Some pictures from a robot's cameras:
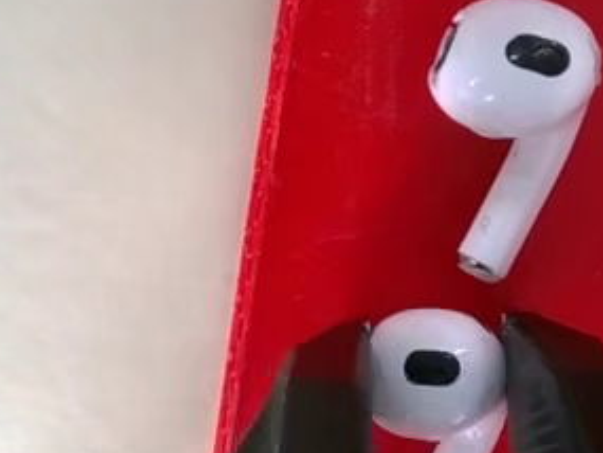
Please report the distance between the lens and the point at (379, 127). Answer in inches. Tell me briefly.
Estimated at 4.2 inches.

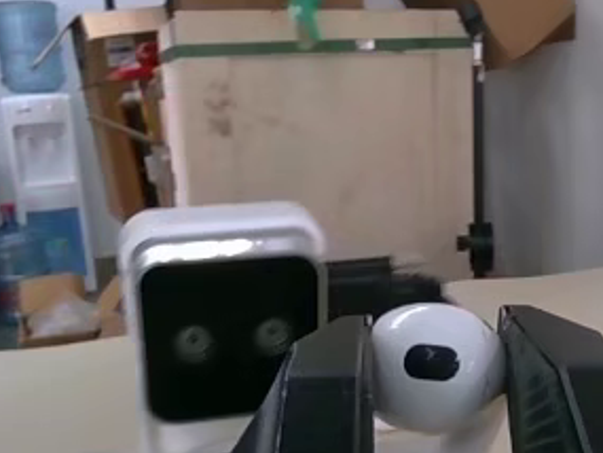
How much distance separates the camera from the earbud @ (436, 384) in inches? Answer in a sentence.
I'd say 3.7 inches.

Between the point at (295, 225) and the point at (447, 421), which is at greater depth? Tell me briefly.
Probably the point at (295, 225).

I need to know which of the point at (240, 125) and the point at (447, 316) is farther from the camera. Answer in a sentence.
The point at (240, 125), it's more distant.

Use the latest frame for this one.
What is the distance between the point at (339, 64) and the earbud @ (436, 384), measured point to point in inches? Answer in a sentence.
It comes to 37.4 inches.

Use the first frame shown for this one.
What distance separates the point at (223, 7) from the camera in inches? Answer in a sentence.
It's 4.3 inches away.

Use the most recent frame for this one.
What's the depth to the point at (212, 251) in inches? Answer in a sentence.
It's 7.3 inches away.

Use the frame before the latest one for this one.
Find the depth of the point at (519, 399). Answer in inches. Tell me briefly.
Estimated at 3.5 inches.

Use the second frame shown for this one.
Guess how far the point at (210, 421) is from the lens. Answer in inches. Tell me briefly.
Somewhere near 7.7 inches.

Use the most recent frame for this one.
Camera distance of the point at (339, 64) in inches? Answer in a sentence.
I'd say 40.2 inches.

